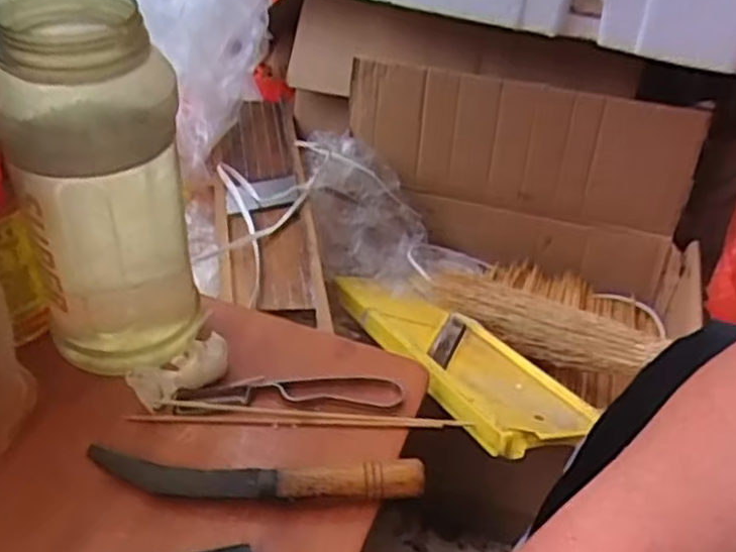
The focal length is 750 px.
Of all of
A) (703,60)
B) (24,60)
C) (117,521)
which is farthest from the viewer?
(703,60)

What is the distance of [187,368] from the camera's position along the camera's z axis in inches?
21.32

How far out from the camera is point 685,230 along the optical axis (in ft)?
3.00

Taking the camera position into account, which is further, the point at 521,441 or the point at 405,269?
the point at 405,269

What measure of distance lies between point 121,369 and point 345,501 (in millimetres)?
192

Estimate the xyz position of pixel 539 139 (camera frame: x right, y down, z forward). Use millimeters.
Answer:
(191, -151, 831)

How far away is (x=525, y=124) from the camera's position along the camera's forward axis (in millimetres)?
826

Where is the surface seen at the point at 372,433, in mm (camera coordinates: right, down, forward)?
(3, 114, 537)

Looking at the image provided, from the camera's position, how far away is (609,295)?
0.88m

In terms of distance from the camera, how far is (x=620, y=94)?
800 mm

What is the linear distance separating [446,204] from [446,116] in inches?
4.27

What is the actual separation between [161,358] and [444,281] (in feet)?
1.09

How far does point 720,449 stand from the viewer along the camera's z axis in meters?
0.24

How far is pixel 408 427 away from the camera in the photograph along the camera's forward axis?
540 mm

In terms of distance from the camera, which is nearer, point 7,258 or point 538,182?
point 7,258

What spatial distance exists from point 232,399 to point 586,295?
48.6 cm

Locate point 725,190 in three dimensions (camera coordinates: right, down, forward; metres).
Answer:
(0.419, -0.101, 0.871)

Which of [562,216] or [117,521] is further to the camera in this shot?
[562,216]

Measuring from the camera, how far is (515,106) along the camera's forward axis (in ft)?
2.68

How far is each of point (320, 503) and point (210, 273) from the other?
0.986 feet

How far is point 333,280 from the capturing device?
816 millimetres

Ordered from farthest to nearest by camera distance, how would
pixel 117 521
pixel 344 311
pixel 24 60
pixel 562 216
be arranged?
pixel 562 216, pixel 344 311, pixel 117 521, pixel 24 60

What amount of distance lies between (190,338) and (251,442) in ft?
0.29
